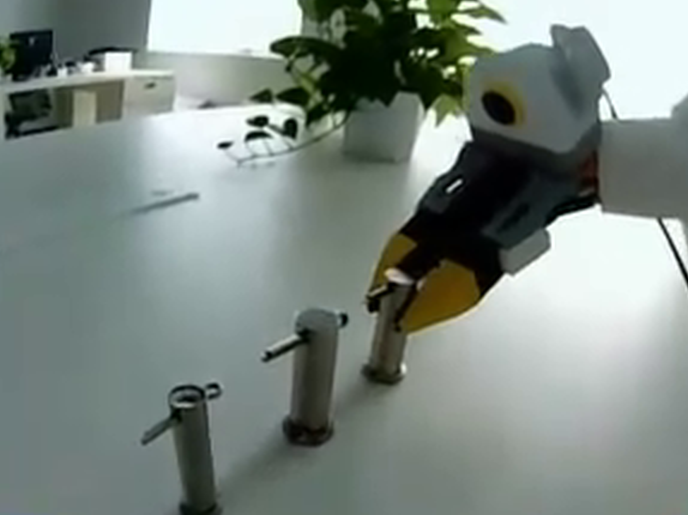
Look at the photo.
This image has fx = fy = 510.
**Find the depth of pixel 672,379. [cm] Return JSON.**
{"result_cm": 32.6}

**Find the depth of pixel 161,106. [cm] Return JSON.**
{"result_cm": 310.0}

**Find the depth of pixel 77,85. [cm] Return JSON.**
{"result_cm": 318.5}

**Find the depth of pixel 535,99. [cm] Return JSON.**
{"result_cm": 25.0}

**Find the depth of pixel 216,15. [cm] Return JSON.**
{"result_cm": 344.2}

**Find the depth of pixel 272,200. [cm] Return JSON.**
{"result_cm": 59.5}

